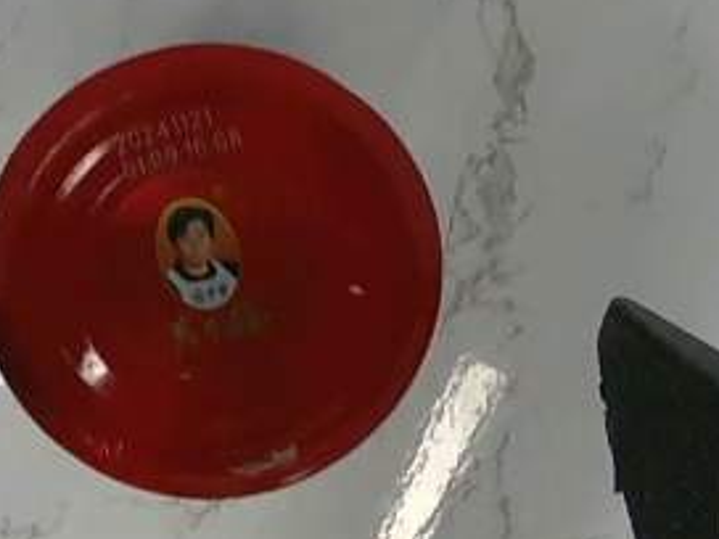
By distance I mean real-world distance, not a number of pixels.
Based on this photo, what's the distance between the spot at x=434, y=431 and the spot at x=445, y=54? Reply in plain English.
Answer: That's roughly 10.5 centimetres.
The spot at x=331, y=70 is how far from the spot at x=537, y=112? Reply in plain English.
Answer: My estimate is 5.8 centimetres.
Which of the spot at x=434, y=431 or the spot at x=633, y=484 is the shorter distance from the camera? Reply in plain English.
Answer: Going with the spot at x=633, y=484.
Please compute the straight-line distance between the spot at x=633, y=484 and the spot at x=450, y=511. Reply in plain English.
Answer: The distance is about 16.6 centimetres.
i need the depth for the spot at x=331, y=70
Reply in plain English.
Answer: 27.6 centimetres from the camera.
